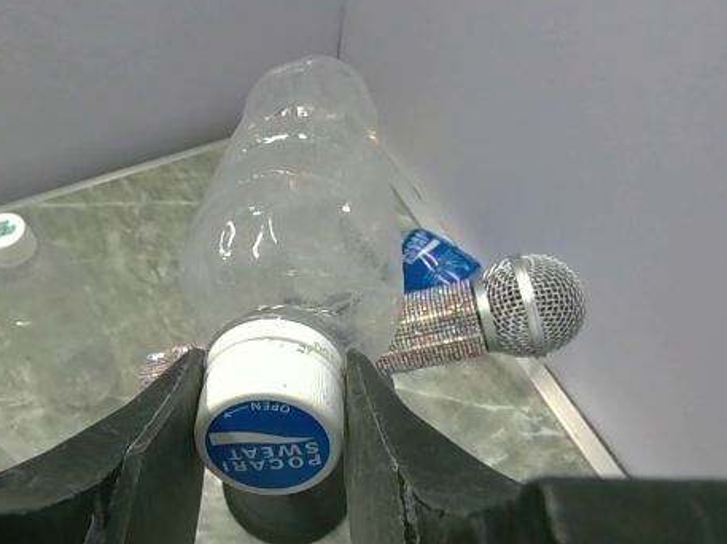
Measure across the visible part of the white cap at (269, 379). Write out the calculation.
True span ≈ 3.6 cm
Endpoints: (269, 318), (269, 493)
Span in the image = 493 - 318 = 175 px
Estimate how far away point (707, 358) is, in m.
0.43
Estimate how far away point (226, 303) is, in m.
0.15
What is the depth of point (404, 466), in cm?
7.9
